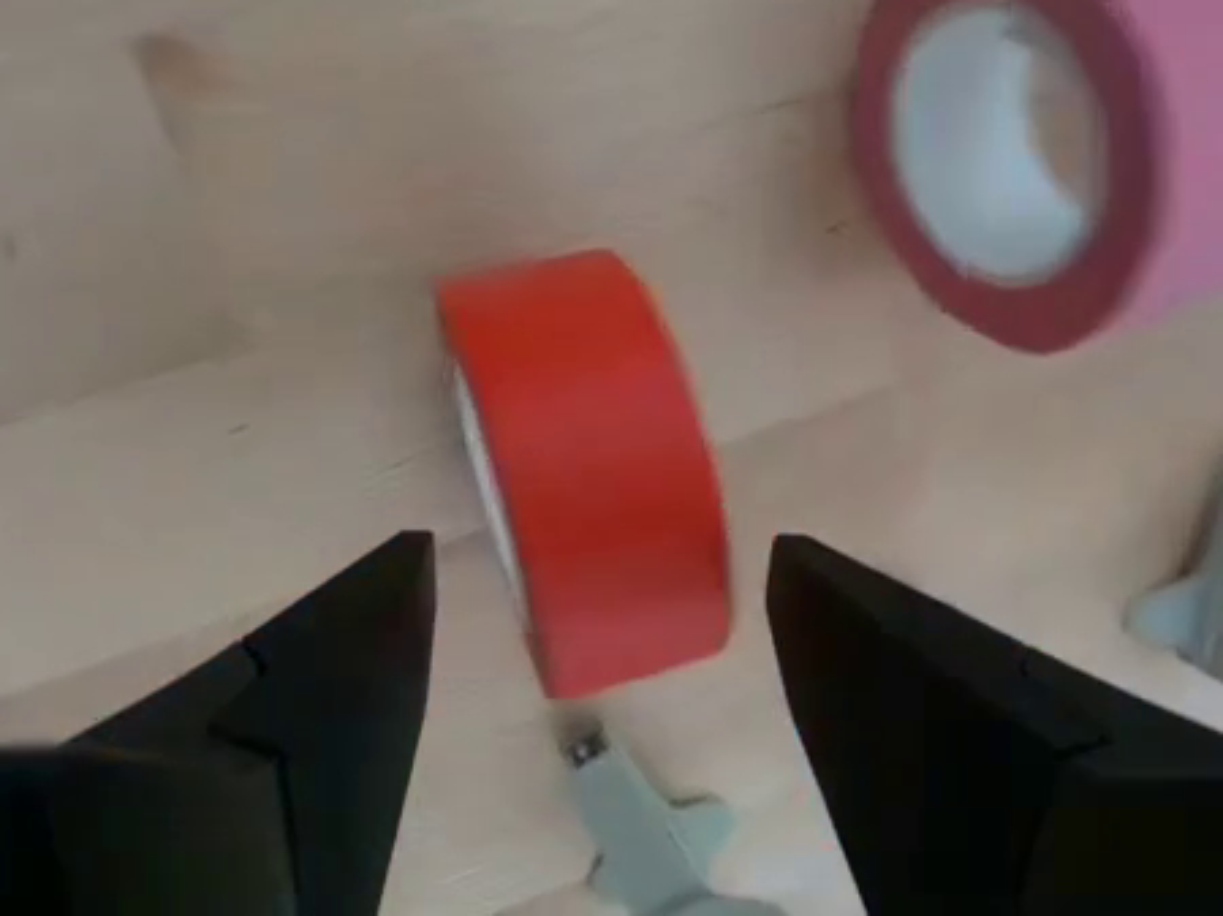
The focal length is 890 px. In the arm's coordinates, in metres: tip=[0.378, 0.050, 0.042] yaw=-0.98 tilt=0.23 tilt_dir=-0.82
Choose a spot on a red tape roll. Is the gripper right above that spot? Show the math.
Red tape roll: at (582, 425)
Where the gripper would land: (613, 576)
Error right in the picture ≈ -0.004 m
Error up in the picture ≈ 0.021 m
Picture right, in the arm's axes = (cos(yaw), sin(yaw)) = (cos(-0.98), sin(-0.98)) = (0.557, -0.830)
Picture up, in the arm's axes = (-sin(yaw), cos(yaw)) = (0.830, 0.557)
Move = error right × picture right + error up × picture up = -0.004 × (0.557, -0.830) + 0.021 × (0.830, 0.557) = (0.015, 0.015) m
Target = tip + move = (0.378, 0.050) + (0.015, 0.015) = (0.393, 0.065) m
Length of the move = √(0.015² + 0.015²) = 0.021 m
Lined up (within 0.02 m)? 0.021 ≥ 0.02, so no
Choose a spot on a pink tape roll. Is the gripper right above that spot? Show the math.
Pink tape roll: at (1180, 20)
Where the gripper would land: (613, 576)
Error right in the picture ≈ 0.061 m
Error up in the picture ≈ 0.065 m
Picture right, in the arm's axes = (cos(yaw), sin(yaw)) = (cos(-0.98), sin(-0.98)) = (0.557, -0.830)
Picture up, in the arm's axes = (-sin(yaw), cos(yaw)) = (0.830, 0.557)
Move = error right × picture right + error up × picture up = 0.061 × (0.557, -0.830) + 0.065 × (0.830, 0.557) = (0.088, -0.014) m
Target = tip + move = (0.378, 0.050) + (0.088, -0.014) = (0.466, 0.036) m
Length of the move = √(0.088² + (-0.014)²) = 0.089 m
Lined up (within 0.02 m)? 0.089 ≥ 0.02, so no
